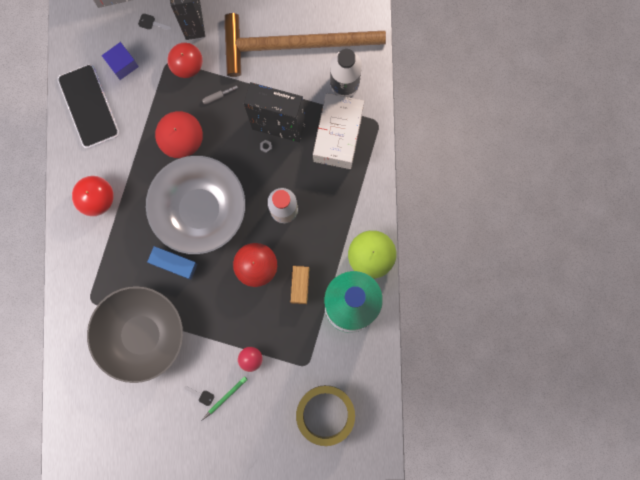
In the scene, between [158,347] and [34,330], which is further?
[34,330]

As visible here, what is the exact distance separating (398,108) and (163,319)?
1.24 meters

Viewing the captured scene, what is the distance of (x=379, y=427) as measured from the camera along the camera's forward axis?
1671mm

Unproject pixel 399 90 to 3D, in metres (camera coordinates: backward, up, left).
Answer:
(-2.708, 0.418, -0.222)

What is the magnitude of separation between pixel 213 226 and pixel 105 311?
0.24 metres

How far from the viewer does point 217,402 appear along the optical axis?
65.78 inches

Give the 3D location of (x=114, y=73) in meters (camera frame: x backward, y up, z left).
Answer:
(-1.749, 0.301, 0.371)

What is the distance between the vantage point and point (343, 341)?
1.69m

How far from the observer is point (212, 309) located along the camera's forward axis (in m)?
1.70

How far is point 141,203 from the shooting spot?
172.0cm

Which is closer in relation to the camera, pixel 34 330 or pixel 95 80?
pixel 95 80

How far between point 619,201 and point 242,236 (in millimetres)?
1358

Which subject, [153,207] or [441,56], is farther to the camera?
[441,56]

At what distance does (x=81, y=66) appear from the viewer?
1751 mm

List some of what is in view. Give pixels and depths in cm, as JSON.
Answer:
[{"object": "phone", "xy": [88, 106], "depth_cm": 173.4}, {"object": "bowl", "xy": [134, 334], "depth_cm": 168.8}]

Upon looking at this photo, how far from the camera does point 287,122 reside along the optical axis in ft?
5.25

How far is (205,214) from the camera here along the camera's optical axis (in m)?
1.71

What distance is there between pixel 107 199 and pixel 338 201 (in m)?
0.40
